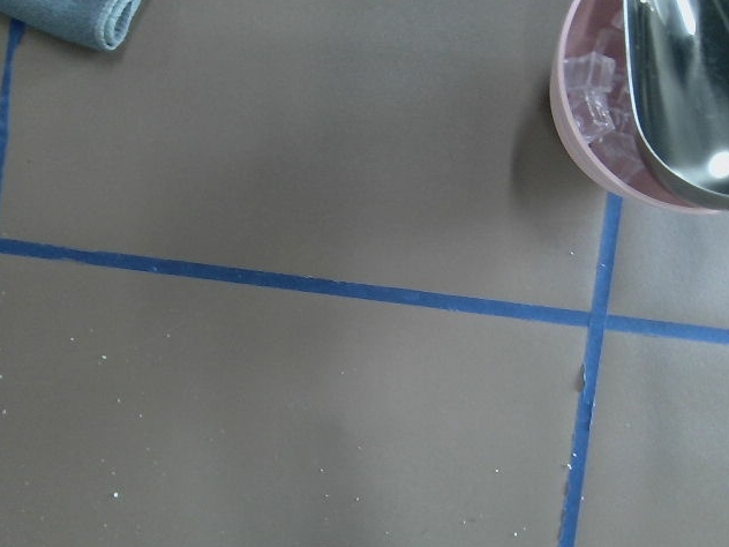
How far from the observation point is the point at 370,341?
0.34 metres

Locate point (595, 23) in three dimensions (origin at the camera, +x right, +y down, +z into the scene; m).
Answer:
(0.121, -0.131, 0.277)

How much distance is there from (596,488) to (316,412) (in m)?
0.19

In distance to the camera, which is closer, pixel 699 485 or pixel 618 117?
pixel 618 117

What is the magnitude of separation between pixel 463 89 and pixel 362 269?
5.22 inches

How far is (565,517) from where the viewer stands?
0.34 m

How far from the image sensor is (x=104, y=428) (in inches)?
13.75

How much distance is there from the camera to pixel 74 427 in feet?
1.15

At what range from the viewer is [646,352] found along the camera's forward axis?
34.1 centimetres

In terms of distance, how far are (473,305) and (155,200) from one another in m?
0.22

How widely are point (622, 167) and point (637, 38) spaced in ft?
0.21

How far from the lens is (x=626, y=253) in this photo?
0.34m

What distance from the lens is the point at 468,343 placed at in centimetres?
34.4

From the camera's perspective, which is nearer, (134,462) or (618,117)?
(618,117)

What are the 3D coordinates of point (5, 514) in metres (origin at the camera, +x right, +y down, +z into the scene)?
(-0.237, 0.159, 0.351)

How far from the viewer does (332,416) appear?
346mm

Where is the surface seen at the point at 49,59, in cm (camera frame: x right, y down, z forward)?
(-20.6, -14.0, 34.8)

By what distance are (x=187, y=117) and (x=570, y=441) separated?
1.063 ft

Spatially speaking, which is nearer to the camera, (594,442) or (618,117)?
(618,117)

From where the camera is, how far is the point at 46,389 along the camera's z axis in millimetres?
350

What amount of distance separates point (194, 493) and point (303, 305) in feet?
0.47
